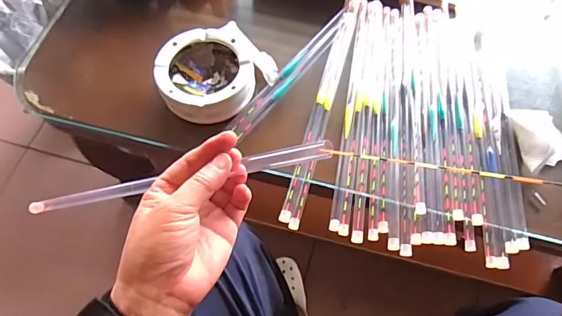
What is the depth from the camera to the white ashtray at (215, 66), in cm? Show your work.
Opposite edges: (168, 108), (247, 38)
Real span parallel to the image plane ≈ 16.3 cm
Apparent span = √((247 - 168)² + (108 - 38)²) = 106 px
Focal length ≈ 410 px
Distance from the camera = focal length × real span / apparent span = 410 × 16.3 / 106 = 63.0 cm
